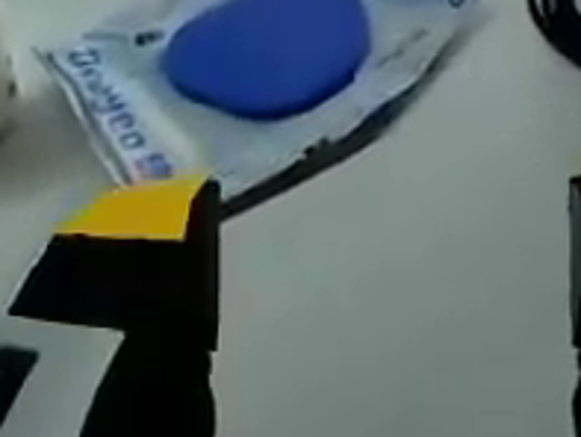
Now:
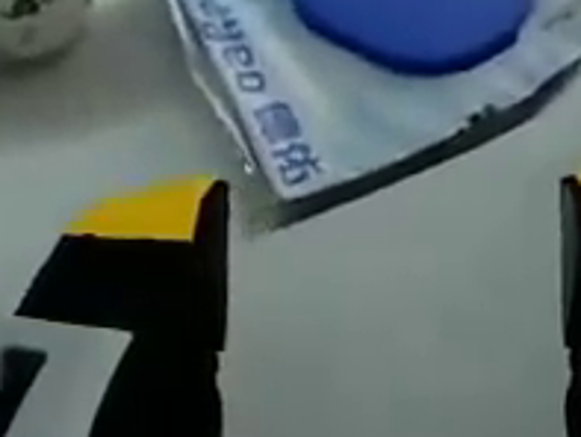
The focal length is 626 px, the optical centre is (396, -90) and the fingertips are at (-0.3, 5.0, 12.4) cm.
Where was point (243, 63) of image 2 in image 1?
[125, 127]
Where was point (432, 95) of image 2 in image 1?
[279, 135]
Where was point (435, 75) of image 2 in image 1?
[282, 118]
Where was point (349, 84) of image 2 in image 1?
[211, 133]
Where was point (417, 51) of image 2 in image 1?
[266, 100]
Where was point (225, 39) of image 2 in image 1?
[110, 111]
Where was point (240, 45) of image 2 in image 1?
[122, 114]
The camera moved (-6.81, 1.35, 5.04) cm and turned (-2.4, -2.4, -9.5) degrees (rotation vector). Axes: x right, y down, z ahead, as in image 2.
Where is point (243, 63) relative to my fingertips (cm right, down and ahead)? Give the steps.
Match in image 1: (125, 127)
Lens distortion: too large to triangulate
Depth ≈ 19.3 cm
Right of the camera ≈ -4.9 cm
Down from the camera ≈ 4.9 cm
From the fingertips = (right, down, depth) - fingertips = (-4.9, 4.9, 19.3) - (-0.3, 5.0, 12.4) = (-4.6, -0.1, 6.9) cm
Between the fingers? no
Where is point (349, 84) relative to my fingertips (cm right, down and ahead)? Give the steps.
Match in image 1: (211, 133)
Lens distortion: too large to triangulate
Depth ≈ 21.0 cm
Right of the camera ≈ -1.6 cm
Down from the camera ≈ 6.0 cm
From the fingertips = (right, down, depth) - fingertips = (-1.6, 6.0, 21.0) - (-0.3, 5.0, 12.4) = (-1.3, 1.0, 8.6) cm
Between the fingers? no
